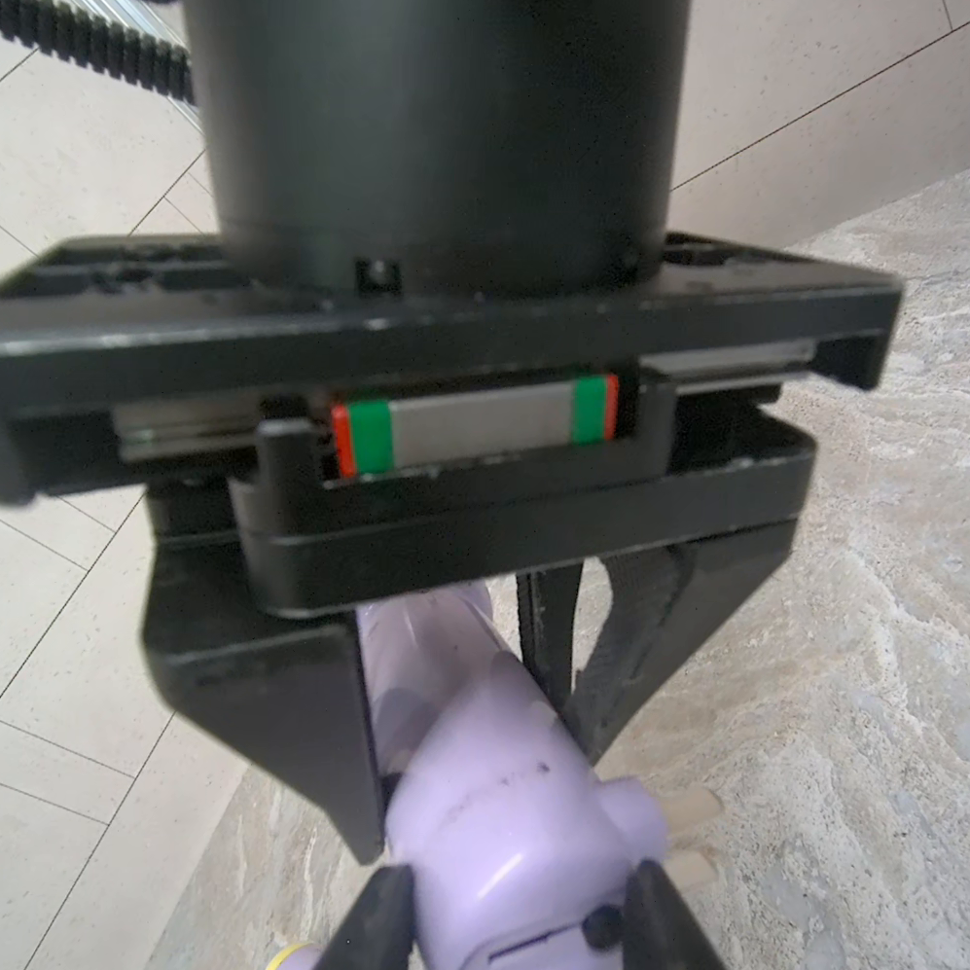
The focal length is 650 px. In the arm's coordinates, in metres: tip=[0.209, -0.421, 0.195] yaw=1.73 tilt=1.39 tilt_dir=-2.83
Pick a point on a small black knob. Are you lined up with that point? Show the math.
Small black knob: pixel (599, 929)
Going straight down, the gripper lands at: (523, 884)
Offset right in the image ≈ 0.003 m
Offset up in the image ≈ -0.002 m
Image right, in the arm's axes = (cos(yaw), sin(yaw)) = (cos(1.73), sin(1.73)) = (-0.159, 0.987)
Image up, in the arm's axes = (-sin(yaw), cos(yaw)) = (-0.987, -0.159)
Move = offset right * image right + offset up * image up = 0.003 * (-0.159, 0.987) + (-0.002) * (-0.987, -0.159) = (0.001, 0.003) m
New position = tip + move = (0.209, -0.421) + (0.001, 0.003) = (0.210, -0.418) m
Distance to move = sqrt(0.001^2 + 0.003^2) = 0.003 m
Lined up (within 0.02 m)? 0.003 < 0.02, so yes
